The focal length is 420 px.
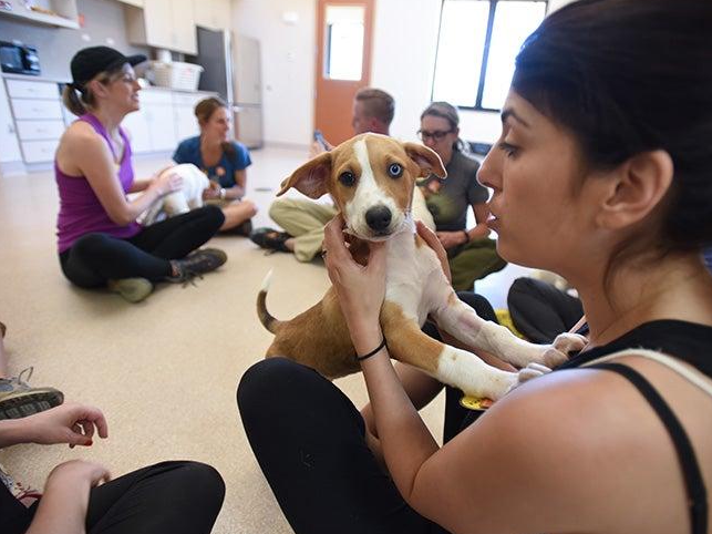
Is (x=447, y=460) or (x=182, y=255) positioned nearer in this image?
(x=447, y=460)

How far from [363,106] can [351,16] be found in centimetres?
735

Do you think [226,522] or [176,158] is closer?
[226,522]

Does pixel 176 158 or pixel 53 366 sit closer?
pixel 53 366

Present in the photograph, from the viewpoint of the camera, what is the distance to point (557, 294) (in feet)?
7.19

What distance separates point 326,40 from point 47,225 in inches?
301

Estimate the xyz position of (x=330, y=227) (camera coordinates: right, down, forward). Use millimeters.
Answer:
(-74, -118, 1256)

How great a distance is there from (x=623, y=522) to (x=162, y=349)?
208cm

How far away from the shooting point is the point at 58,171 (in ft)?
8.05

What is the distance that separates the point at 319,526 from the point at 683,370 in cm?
69

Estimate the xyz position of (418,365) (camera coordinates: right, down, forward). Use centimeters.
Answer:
(16, 25, 107)

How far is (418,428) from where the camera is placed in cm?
82

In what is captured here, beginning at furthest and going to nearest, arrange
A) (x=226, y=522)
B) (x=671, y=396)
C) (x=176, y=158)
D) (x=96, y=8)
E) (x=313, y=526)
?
(x=96, y=8), (x=176, y=158), (x=226, y=522), (x=313, y=526), (x=671, y=396)

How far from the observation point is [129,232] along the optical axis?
2.82m

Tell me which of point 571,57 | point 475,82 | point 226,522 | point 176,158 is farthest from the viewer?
point 475,82

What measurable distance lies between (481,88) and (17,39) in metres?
7.76

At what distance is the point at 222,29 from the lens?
9215 millimetres

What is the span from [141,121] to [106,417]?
699 centimetres

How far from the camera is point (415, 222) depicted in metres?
1.48

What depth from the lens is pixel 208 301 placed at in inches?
103

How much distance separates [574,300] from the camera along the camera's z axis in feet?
7.09

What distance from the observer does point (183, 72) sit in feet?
26.1

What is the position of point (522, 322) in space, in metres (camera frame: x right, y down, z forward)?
(0.85, 0.28, 2.09)
